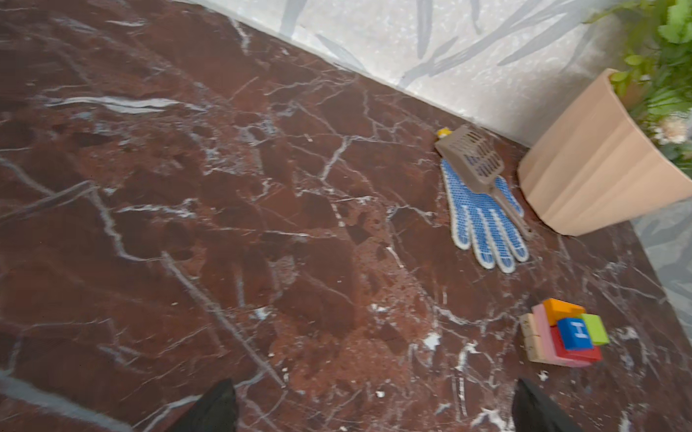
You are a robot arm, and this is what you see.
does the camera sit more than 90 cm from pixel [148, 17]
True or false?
False.

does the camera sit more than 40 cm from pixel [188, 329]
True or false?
False.

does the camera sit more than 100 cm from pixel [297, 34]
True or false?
False.

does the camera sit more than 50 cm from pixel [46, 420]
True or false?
False.

